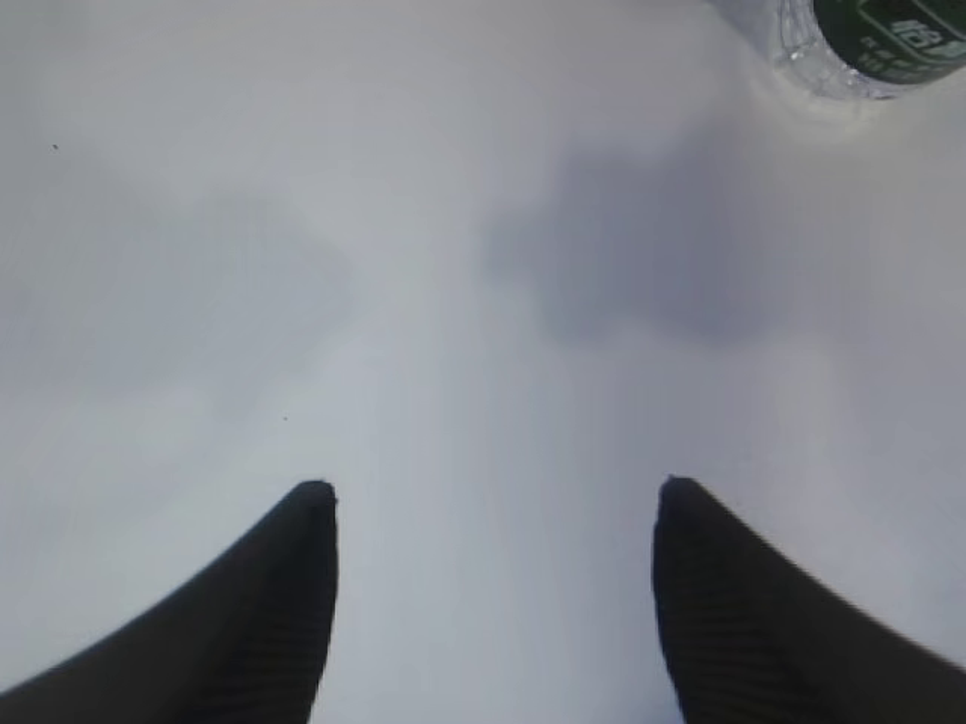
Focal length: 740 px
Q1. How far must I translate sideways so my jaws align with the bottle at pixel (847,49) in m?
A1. Something like 0.105 metres to the right.

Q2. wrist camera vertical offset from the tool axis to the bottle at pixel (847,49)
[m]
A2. 0.073 metres up in the tool frame.

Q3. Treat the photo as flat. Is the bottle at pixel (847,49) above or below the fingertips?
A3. In the photo, the bottle at pixel (847,49) is above the fingertips.

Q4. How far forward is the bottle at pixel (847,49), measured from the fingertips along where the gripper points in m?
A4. 0.139 metres more.

